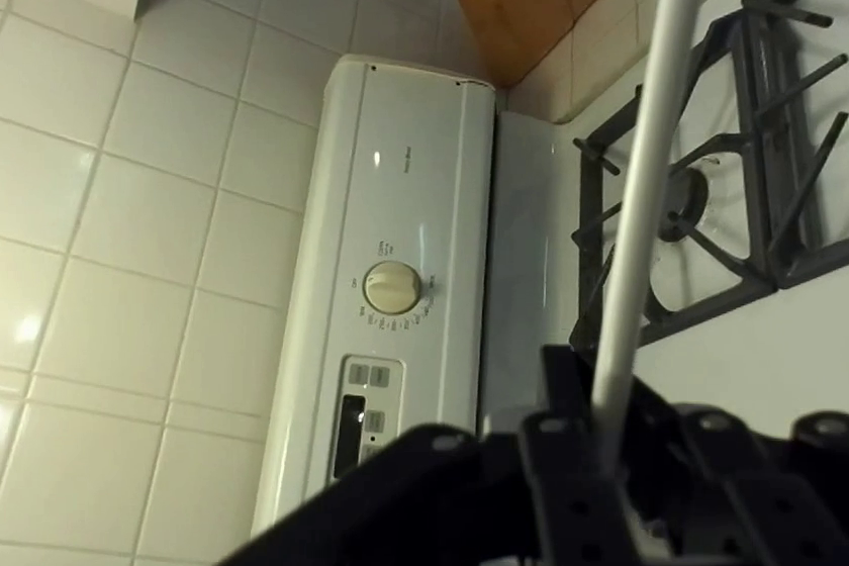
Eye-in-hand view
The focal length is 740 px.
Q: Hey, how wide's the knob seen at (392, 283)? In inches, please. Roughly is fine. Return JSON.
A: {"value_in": 2}
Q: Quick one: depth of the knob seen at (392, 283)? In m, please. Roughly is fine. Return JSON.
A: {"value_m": 0.67}
